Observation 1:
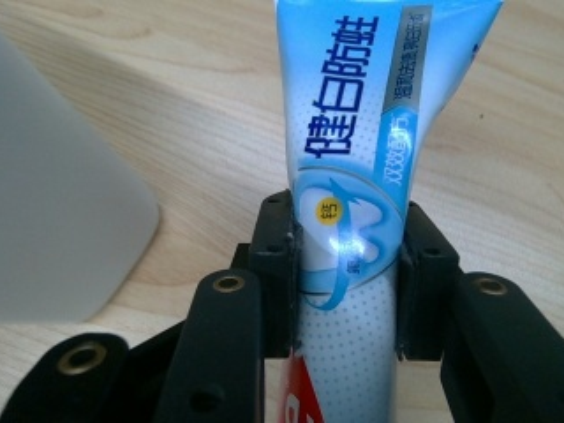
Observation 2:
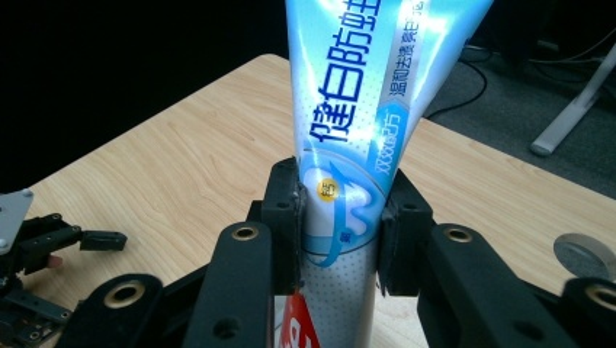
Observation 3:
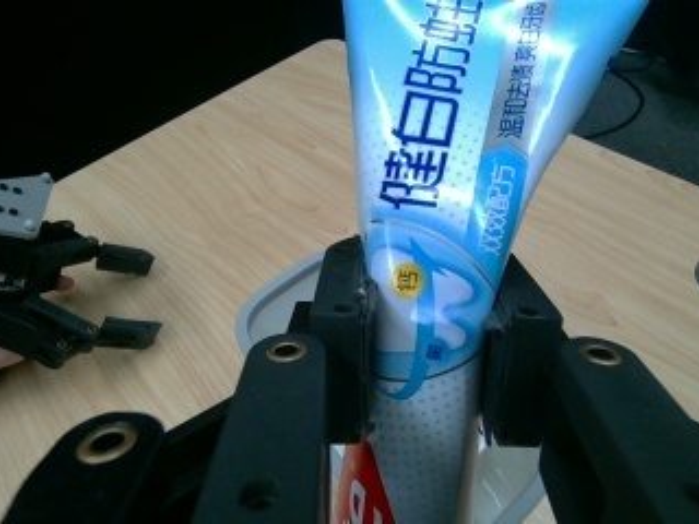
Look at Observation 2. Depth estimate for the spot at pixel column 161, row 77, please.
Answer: Roughly 779 mm
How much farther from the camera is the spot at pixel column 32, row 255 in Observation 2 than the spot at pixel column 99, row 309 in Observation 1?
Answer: 106 mm
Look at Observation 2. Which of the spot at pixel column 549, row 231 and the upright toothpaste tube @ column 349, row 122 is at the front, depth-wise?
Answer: The upright toothpaste tube @ column 349, row 122
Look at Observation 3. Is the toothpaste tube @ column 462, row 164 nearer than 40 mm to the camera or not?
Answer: No
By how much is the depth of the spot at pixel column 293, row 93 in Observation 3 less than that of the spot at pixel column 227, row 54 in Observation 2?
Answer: 342 mm
